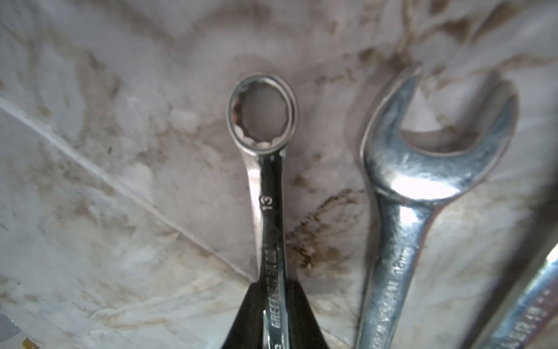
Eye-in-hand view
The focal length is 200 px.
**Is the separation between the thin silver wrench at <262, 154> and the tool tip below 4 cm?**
No

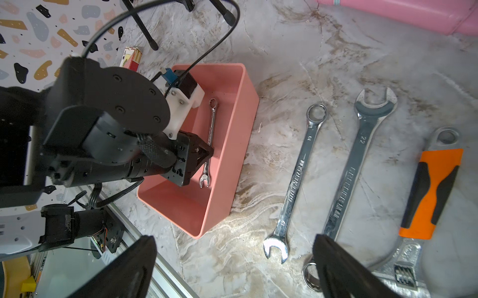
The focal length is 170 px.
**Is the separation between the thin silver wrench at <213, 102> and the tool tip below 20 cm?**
No

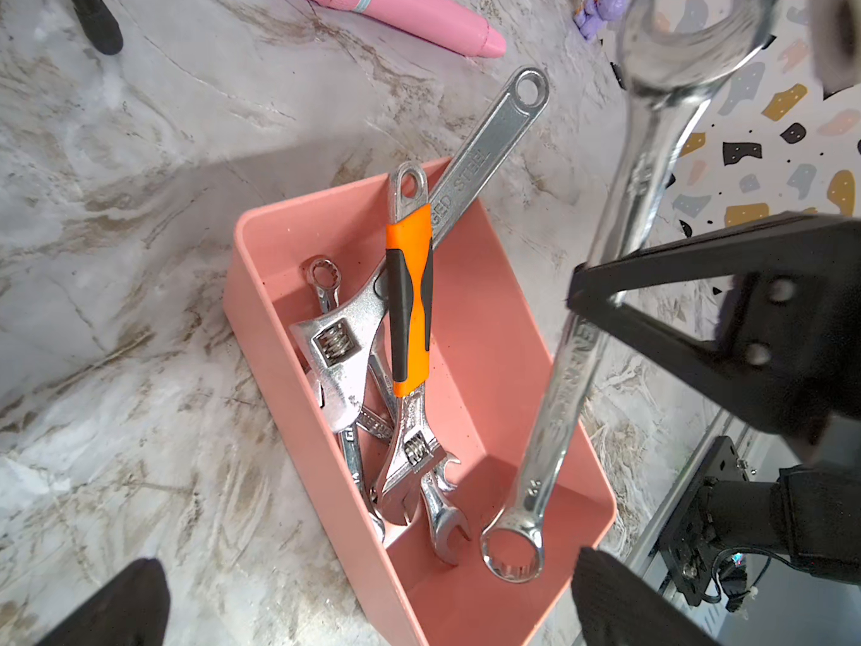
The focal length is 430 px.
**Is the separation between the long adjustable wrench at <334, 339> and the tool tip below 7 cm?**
No

